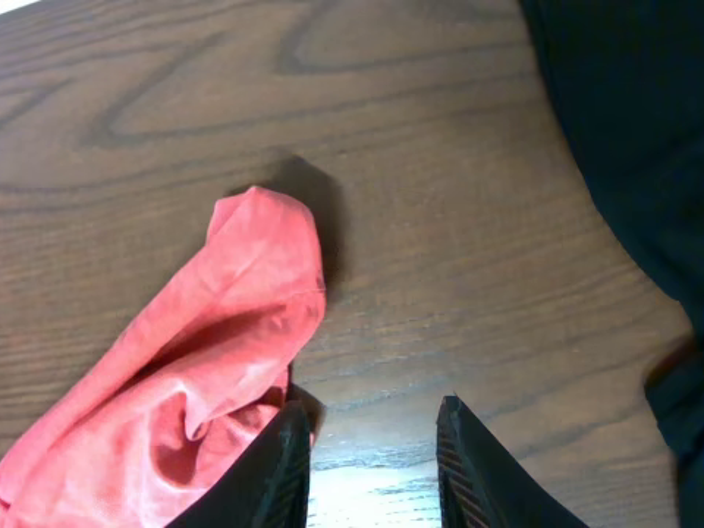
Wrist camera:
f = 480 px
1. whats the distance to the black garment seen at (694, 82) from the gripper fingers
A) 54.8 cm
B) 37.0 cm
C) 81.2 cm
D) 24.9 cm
D)
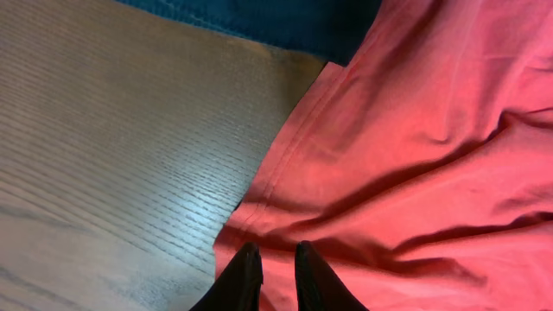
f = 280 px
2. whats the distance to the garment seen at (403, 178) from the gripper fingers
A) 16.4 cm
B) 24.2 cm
A)
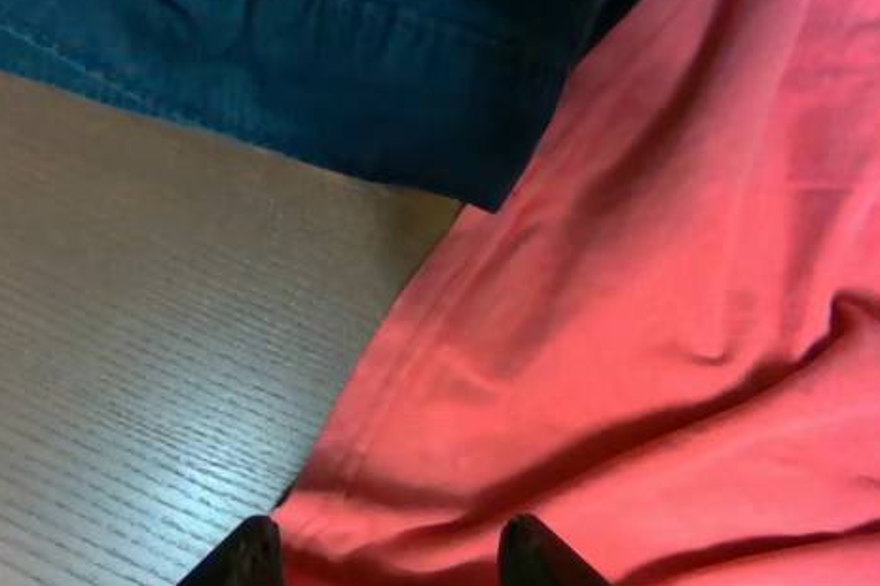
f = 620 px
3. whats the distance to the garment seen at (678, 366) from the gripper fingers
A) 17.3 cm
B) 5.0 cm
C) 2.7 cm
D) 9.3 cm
A)
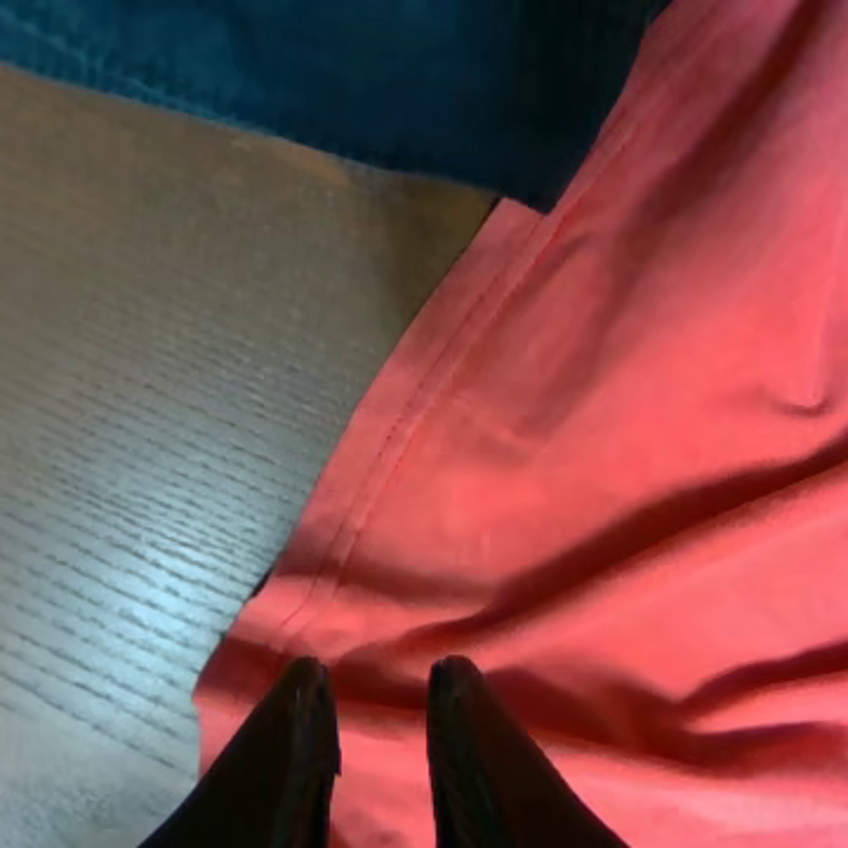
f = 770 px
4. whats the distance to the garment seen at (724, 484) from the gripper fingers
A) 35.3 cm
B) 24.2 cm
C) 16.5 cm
C)
